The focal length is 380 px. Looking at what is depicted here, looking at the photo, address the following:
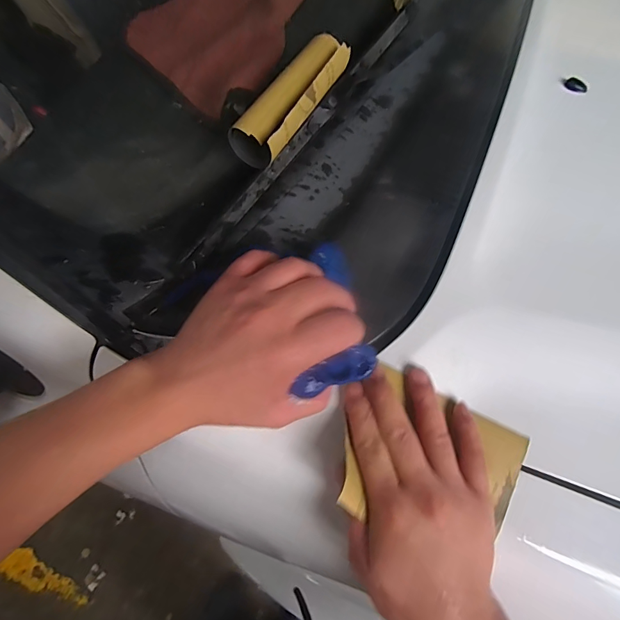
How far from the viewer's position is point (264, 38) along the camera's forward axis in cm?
41.8

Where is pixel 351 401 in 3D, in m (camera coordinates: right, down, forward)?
(0.030, 0.067, 0.282)

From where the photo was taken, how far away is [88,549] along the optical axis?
1298 millimetres

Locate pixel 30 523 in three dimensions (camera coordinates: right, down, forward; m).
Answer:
(-0.164, 0.125, 0.225)

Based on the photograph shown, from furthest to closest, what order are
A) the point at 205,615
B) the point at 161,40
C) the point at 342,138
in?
1. the point at 205,615
2. the point at 161,40
3. the point at 342,138

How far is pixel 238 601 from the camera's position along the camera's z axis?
1.21 metres

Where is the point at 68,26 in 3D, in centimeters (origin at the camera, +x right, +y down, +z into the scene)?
(-71.0, -83.4, 113.3)

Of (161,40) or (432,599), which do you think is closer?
(432,599)

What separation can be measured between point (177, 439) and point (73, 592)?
54.49 inches

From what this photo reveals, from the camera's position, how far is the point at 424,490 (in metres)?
0.25

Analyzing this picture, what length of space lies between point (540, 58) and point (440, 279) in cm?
37.6

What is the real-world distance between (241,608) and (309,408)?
1286mm

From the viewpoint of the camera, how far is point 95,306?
11.77 inches

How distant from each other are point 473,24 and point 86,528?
5.578 ft

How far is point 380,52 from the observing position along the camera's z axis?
434 mm

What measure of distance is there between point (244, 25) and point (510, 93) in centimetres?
31.4

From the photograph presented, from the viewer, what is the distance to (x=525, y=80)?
462 mm

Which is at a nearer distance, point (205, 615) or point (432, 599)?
point (432, 599)

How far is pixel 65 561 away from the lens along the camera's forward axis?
1.28 m

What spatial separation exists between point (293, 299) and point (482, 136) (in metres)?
0.31

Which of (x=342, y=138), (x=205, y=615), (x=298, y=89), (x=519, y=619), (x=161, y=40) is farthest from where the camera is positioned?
(x=205, y=615)

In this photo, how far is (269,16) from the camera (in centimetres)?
43.5

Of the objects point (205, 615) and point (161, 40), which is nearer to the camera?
point (161, 40)
